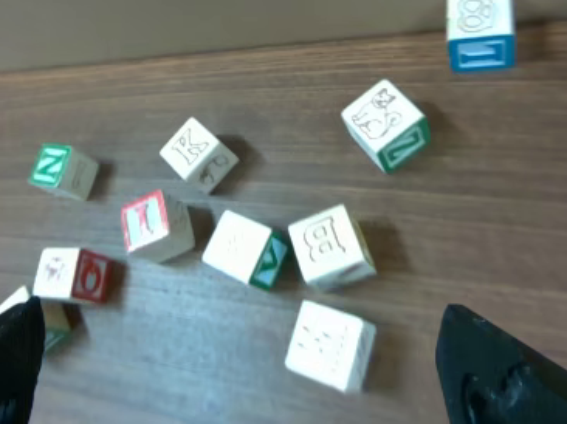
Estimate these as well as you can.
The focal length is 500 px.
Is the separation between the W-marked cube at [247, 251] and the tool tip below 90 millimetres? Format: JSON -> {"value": false}
